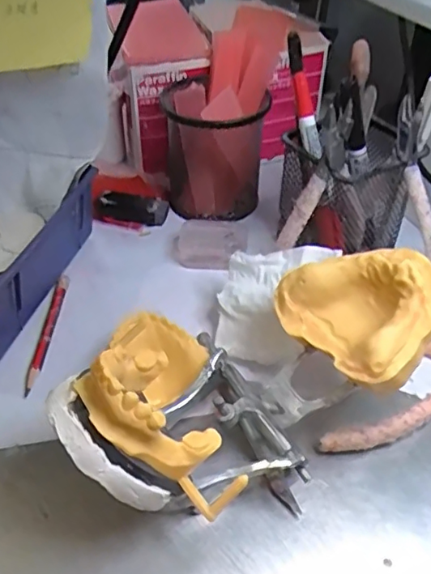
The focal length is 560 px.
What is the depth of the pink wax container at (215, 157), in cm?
47.5
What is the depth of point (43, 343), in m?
0.39
